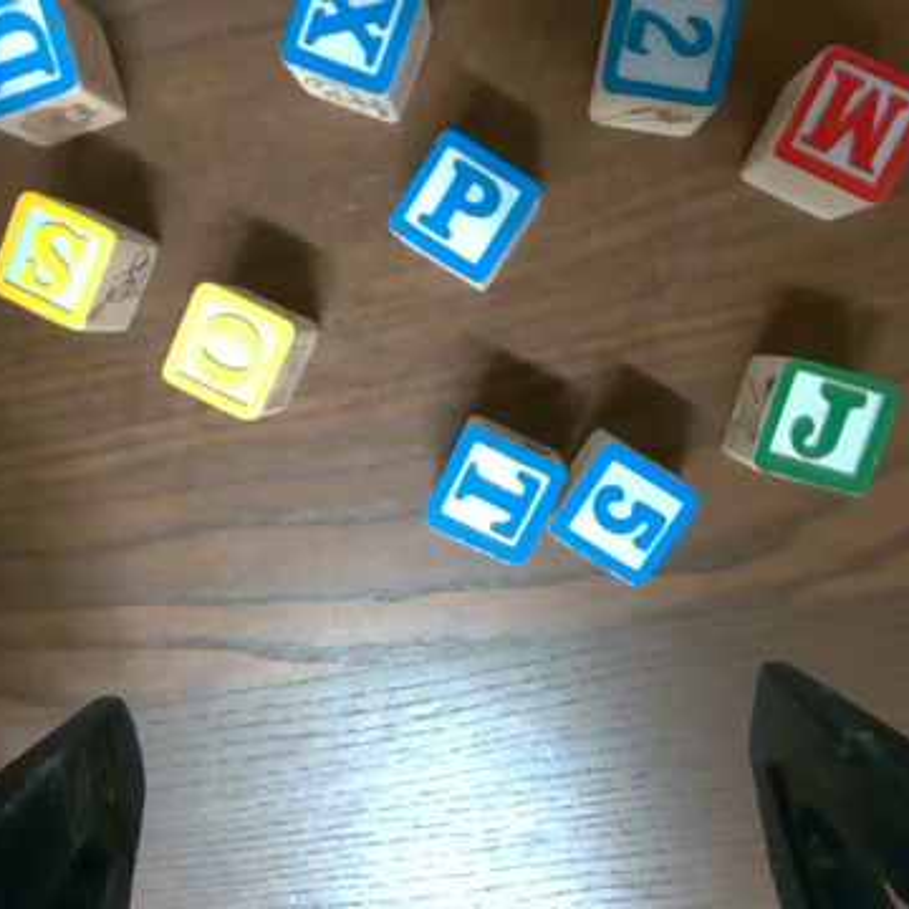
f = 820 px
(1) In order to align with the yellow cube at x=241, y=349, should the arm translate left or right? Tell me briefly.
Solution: Left, I think.
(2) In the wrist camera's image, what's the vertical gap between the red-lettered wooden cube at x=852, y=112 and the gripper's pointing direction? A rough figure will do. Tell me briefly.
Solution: Go 6 cm up.
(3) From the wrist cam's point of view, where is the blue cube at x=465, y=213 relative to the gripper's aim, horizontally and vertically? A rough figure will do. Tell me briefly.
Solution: Shift it 1 cm right and 4 cm up.
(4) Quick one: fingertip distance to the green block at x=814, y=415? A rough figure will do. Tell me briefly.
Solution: Roughly 16 cm.
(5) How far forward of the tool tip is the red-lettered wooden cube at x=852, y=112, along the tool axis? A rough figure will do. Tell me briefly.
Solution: 14 cm ahead.
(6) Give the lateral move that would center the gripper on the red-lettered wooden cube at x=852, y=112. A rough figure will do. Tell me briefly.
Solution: Close to 10 cm right.
